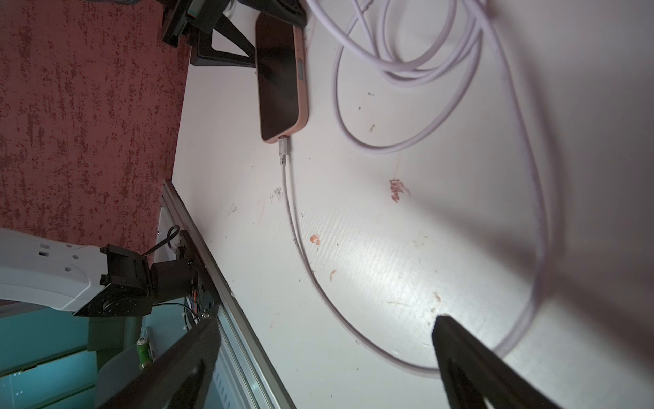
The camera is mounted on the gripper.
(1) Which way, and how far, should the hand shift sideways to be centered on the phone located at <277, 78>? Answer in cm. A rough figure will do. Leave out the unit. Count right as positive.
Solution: -5
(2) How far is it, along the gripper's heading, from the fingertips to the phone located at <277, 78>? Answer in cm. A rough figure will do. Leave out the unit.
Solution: 22
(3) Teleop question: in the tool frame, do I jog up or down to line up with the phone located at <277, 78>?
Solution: up
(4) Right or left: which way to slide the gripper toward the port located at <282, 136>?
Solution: left
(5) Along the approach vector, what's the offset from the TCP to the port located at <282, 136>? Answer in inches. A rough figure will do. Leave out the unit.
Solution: 7
